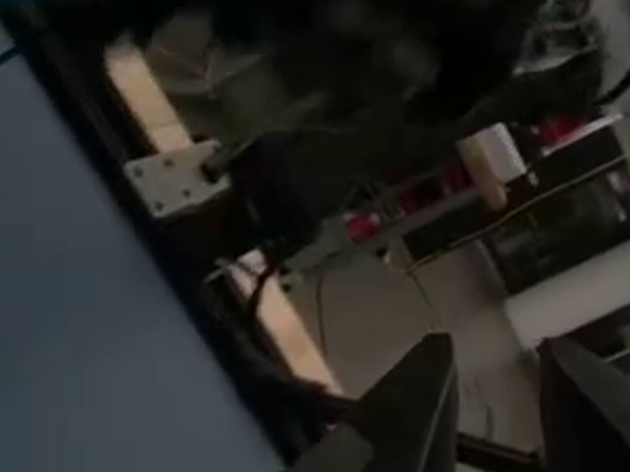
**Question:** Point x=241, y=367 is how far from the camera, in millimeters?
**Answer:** 603 mm.

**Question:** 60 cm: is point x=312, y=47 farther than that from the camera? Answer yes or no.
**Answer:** No.

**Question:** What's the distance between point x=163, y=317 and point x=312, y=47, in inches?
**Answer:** 13.3 in.

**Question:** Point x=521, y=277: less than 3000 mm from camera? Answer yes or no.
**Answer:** No.

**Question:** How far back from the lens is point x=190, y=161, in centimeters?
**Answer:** 68.4 cm.

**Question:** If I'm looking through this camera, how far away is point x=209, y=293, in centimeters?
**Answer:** 60.7 cm.

